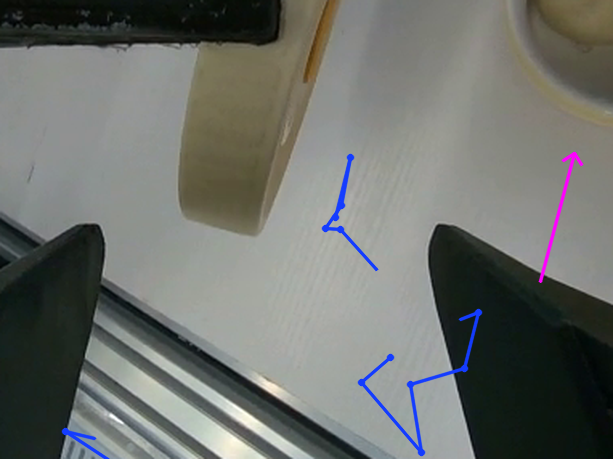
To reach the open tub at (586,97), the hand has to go right.
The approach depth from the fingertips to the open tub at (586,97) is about 0.104 meters.
